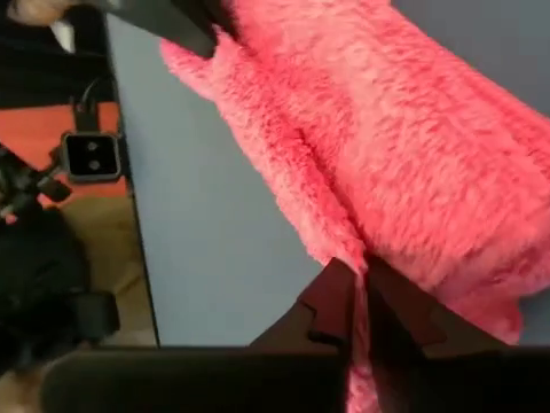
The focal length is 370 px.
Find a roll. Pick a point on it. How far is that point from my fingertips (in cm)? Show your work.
Where the fingertips would meet: pixel (354, 271), depth ≈ 10.9 cm
Roll: pixel (335, 230), depth ≈ 10.5 cm
Ahead = object depth - fingertip depth = 10.5 - 10.9 = -0.4 cm
Right of the fingertips ≈ -0.6 cm
Down from the fingertips ≈ -1.2 cm
Total distance = √(ahead² + right² + down²) = √((-0.4)² + (-0.6)² + (-1.2)²) = 1.4 cm
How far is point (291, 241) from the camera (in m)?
0.169
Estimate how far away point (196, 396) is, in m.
0.035
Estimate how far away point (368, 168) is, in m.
0.113
